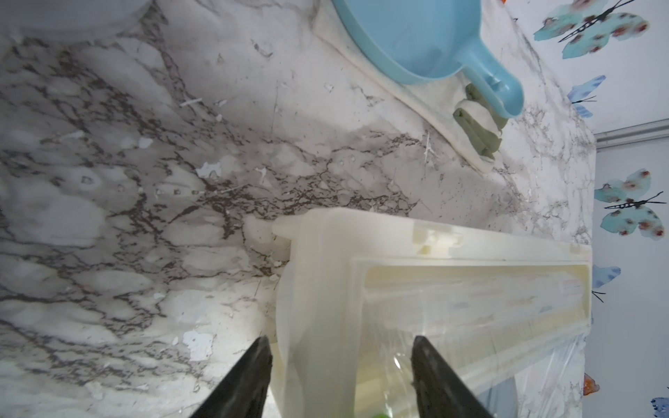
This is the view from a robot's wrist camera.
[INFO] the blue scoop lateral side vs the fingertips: Right.
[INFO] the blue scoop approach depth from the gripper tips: 7.4in.
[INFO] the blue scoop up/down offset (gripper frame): Up by 4.9in.
